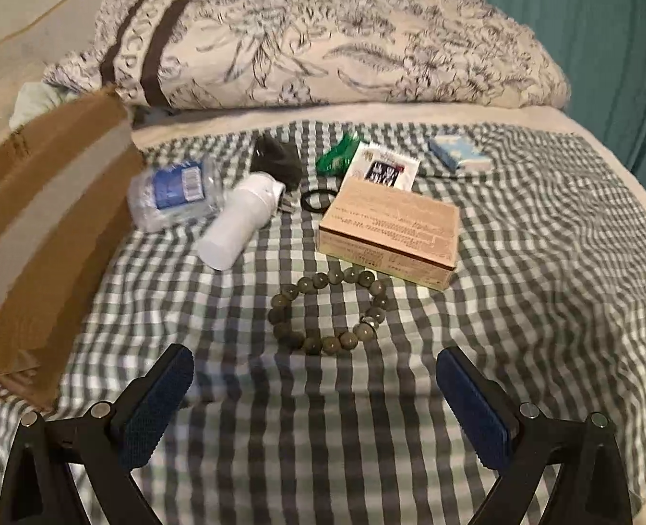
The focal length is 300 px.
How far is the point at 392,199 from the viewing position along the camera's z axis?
239 mm

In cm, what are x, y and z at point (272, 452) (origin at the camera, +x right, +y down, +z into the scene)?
(-2.8, 10.9, 14.2)

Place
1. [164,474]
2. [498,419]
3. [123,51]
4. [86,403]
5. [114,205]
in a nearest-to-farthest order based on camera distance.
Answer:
1. [498,419]
2. [164,474]
3. [86,403]
4. [114,205]
5. [123,51]

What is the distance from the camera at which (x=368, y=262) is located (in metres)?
0.224

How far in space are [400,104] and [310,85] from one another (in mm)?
160

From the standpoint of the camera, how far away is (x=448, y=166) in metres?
0.317

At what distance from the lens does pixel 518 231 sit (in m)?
0.249

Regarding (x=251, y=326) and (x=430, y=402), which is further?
(x=251, y=326)

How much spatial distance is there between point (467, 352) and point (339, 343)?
0.290 feet

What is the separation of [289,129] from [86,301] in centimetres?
32.4

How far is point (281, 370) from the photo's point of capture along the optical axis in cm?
17.7

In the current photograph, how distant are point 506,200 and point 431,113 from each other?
0.782 feet

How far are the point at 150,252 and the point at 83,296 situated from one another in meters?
0.081

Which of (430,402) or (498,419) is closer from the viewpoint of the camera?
(498,419)

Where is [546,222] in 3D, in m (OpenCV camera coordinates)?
(0.250, -0.045, 0.259)

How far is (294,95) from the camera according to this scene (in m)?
0.416

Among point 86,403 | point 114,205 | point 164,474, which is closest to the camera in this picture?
point 164,474

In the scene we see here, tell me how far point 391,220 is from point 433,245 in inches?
1.49

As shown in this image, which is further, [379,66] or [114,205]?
[379,66]

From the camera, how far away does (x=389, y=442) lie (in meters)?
0.145

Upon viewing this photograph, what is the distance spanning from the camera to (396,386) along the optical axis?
16.7 cm

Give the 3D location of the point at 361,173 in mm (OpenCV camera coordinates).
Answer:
(38, -87, 280)

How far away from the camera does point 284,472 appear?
0.438 ft
